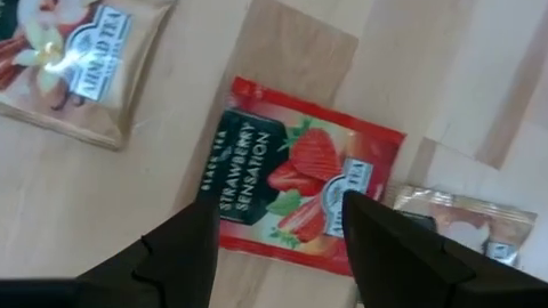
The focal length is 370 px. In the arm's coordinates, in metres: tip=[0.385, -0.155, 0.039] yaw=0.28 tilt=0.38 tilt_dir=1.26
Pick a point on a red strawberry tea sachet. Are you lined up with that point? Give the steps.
Red strawberry tea sachet: pixel (305, 194)
Going straight down, the gripper lands at: (255, 191)
Error right in the picture ≈ 0.020 m
Error up in the picture ≈ -0.002 m
Picture right, in the arm's axes = (cos(yaw), sin(yaw)) = (cos(0.28), sin(0.28)) = (0.961, 0.276)
Picture up, in the arm's axes = (-sin(yaw), cos(yaw)) = (-0.276, 0.961)
Move = error right × picture right + error up × picture up = 0.020 × (0.961, 0.276) + (-0.002) × (-0.276, 0.961) = (0.020, 0.004) m
Goal = tip + move = (0.385, -0.155) + (0.020, 0.004) = (0.405, -0.151) m
Distance to move = √(0.020² + 0.004²) = 0.02040 m
Lined up (within 0.02 m)? 0.02040 ≥ 0.02, so no
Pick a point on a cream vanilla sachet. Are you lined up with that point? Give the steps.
Cream vanilla sachet: pixel (37, 41)
Going straight down, the gripper lands at: (255, 191)
Error right in the picture ≈ -0.077 m
Error up in the picture ≈ 0.054 m
Picture right, in the arm's axes = (cos(yaw), sin(yaw)) = (cos(0.28), sin(0.28)) = (0.961, 0.276)
Picture up, in the arm's axes = (-sin(yaw), cos(yaw)) = (-0.276, 0.961)
Move = error right × picture right + error up × picture up = -0.077 × (0.961, 0.276) + 0.054 × (-0.276, 0.961) = (-0.089, 0.031) m
Goal = tip + move = (0.385, -0.155) + (-0.089, 0.031) = (0.296, -0.124) m
Distance to move = √((-0.089)² + 0.031²) = 0.094 m
Lined up (within 0.02 m)? 0.094 ≥ 0.02, so no
